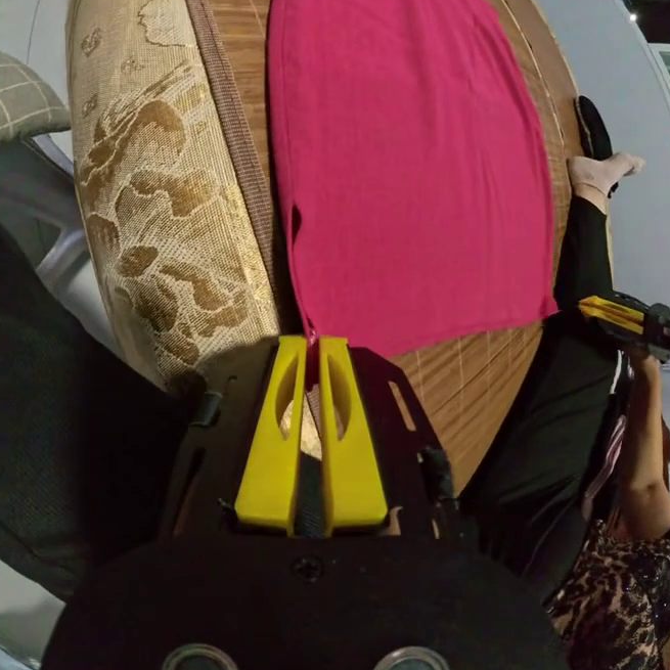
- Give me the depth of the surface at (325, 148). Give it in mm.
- 274 millimetres
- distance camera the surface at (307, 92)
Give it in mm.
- 248 millimetres
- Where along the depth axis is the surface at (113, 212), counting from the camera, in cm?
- 22.2 centimetres
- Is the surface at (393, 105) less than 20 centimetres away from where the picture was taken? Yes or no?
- no
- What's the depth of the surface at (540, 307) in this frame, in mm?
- 670 millimetres
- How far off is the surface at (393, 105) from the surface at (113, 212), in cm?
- 36.3 centimetres
